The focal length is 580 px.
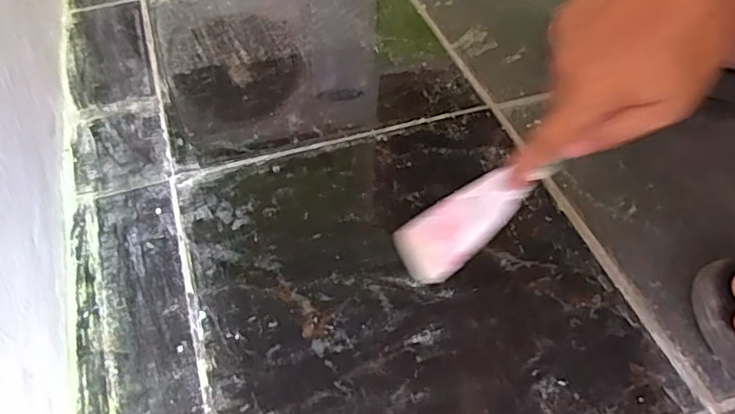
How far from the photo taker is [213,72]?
0.574 m

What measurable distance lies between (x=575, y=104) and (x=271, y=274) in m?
0.238

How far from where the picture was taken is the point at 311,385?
0.379 m

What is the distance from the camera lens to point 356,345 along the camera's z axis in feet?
1.308

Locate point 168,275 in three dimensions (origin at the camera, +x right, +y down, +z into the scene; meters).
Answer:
(-0.149, 0.051, 0.426)

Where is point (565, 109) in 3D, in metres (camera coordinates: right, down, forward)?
(0.119, -0.059, 0.356)

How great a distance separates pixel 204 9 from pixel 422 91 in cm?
27.8

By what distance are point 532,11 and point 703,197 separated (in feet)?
0.910

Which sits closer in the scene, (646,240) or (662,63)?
(662,63)

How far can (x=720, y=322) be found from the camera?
39.4 cm

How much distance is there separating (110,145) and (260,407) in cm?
28.1

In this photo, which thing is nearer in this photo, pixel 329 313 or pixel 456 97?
pixel 329 313

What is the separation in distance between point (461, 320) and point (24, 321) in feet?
0.914

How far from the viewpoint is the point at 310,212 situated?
46.8 centimetres

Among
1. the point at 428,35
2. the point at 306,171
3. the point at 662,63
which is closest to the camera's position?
the point at 662,63

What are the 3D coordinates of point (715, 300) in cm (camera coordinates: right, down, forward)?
(23.1, 6.2, 40.4)

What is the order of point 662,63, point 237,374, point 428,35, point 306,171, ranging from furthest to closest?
1. point 428,35
2. point 306,171
3. point 237,374
4. point 662,63

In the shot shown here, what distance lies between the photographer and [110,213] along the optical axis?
0.459 metres

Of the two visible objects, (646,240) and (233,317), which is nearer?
(233,317)

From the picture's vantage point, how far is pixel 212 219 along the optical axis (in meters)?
0.460

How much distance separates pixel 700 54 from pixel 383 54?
0.334 meters

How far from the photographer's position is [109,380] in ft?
1.234

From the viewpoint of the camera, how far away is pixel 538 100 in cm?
55.9
